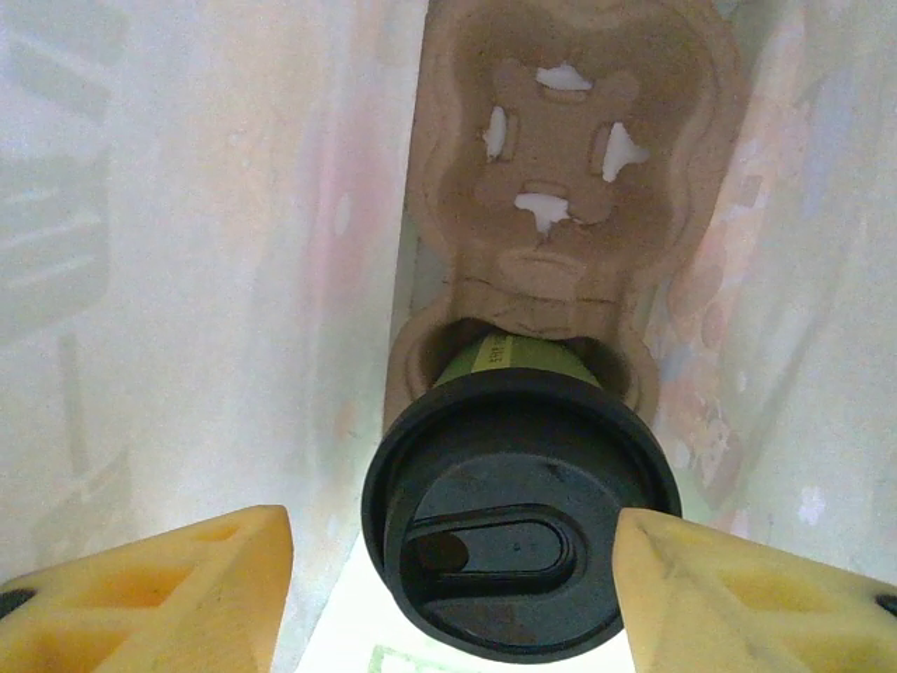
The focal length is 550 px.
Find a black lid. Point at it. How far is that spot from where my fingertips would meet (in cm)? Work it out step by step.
Where the fingertips would meet: pixel (453, 533), depth ≈ 9.4 cm
Black lid: pixel (499, 484), depth ≈ 13.8 cm
Forward = object depth − fingertip depth = 13.8 − 9.4 = 4.4 cm
Right of the fingertips ≈ 1.2 cm
Down from the fingertips ≈ 0.3 cm
Total distance = √(forward² + right² + down²) = √(4.4² + 1.2² + 0.3²) = 4.6 cm
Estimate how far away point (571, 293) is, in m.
0.203
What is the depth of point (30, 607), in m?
0.061
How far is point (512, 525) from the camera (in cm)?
14.2
